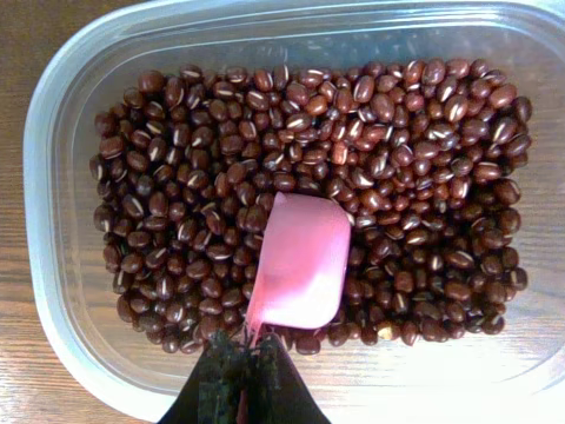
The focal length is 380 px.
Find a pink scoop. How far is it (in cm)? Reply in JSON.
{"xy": [296, 296], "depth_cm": 10.3}
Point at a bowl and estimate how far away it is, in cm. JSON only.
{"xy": [163, 33], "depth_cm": 10.4}
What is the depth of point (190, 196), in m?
0.125
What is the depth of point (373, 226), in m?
0.127
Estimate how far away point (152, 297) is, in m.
0.126
